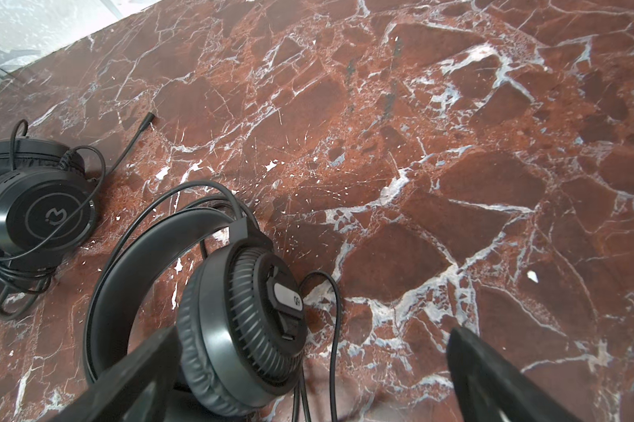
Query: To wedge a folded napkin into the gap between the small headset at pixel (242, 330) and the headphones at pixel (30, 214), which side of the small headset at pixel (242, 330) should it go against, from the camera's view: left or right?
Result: left
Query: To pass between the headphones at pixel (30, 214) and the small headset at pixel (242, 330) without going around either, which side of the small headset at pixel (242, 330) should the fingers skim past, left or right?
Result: left
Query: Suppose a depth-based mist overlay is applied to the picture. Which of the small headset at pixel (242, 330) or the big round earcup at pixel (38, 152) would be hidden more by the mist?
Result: the big round earcup
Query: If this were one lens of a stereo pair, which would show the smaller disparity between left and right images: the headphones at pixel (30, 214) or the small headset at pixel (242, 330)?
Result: the headphones
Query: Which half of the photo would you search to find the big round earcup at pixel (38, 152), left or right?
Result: left
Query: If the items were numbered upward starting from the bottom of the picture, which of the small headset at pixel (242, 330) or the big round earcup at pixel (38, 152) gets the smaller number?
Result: the small headset
